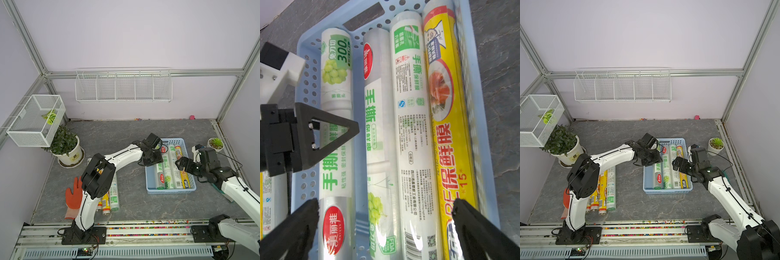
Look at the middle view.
Along the camera's viewing axis, the light blue basket at pixel column 484, row 135 is 109 mm out.
The gap from the gripper tips to the yellow roll at pixel column 448, row 125 is around 108 mm.
To be in line with the light blue basket at pixel column 484, row 135, the fingertips should slide 74 mm right.
In the eye-in-hand camera, the up/down gap between the gripper's aim and the light blue basket at pixel column 484, row 135 is 34 mm up.
